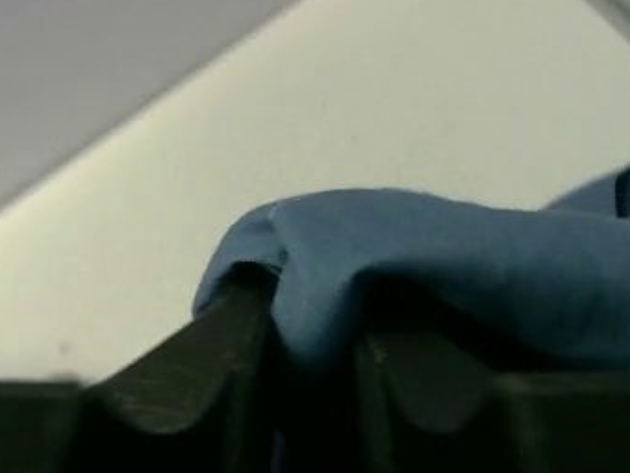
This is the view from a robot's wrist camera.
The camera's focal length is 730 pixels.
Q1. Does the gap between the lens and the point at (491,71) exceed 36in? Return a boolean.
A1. false

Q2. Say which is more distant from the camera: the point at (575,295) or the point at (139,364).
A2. point at (575,295)

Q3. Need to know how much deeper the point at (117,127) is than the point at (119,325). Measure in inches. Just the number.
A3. 6.0

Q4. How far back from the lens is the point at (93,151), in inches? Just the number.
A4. 34.1

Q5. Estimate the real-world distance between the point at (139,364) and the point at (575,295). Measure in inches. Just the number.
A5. 2.5

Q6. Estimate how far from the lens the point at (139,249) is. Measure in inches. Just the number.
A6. 29.7

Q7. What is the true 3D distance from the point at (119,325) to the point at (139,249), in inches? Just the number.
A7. 3.2

